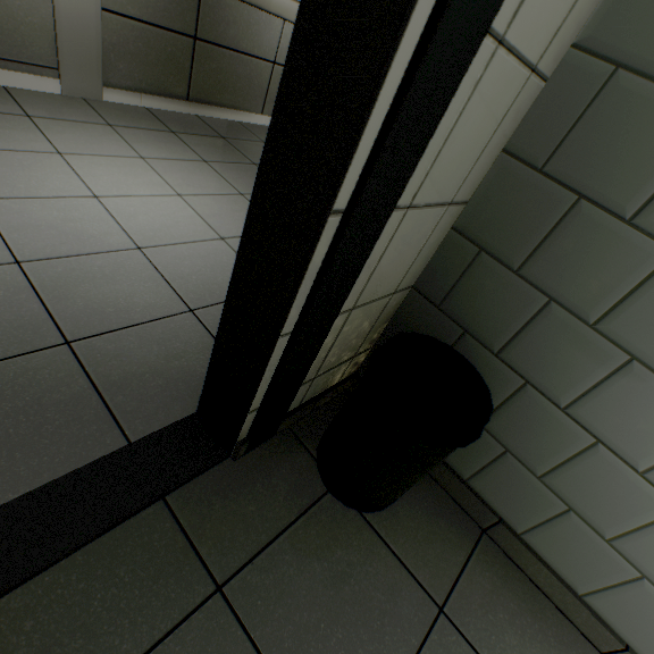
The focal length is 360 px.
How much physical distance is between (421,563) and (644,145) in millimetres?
1351

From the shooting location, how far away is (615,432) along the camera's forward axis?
1.05 meters

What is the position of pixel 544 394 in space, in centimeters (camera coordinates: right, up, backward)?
(69, -22, -115)

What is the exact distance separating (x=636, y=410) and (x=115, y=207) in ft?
8.09

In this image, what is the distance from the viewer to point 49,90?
2.77 metres

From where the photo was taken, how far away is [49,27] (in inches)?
101

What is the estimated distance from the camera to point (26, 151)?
2119 millimetres

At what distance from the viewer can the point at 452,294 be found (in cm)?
126

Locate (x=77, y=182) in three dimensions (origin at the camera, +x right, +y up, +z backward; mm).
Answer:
(-1422, 822, -2088)

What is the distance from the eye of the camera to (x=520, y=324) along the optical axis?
1.14 metres

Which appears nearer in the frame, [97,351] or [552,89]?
[552,89]

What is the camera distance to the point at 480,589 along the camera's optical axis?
124cm

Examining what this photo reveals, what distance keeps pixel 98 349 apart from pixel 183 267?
67 centimetres

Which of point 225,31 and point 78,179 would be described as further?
point 225,31

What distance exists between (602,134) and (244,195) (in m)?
2.32

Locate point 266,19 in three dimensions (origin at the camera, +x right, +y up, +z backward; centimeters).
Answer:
(-58, 292, -355)

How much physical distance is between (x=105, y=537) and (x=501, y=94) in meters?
1.47

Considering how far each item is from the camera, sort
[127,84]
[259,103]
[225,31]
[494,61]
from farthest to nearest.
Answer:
[259,103] → [225,31] → [127,84] → [494,61]

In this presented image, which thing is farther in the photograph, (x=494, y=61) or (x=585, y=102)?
(x=585, y=102)

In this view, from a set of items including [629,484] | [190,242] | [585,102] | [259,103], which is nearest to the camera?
[585,102]

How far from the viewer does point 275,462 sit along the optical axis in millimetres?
1295

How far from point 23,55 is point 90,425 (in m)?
2.96

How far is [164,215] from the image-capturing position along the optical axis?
2175 millimetres
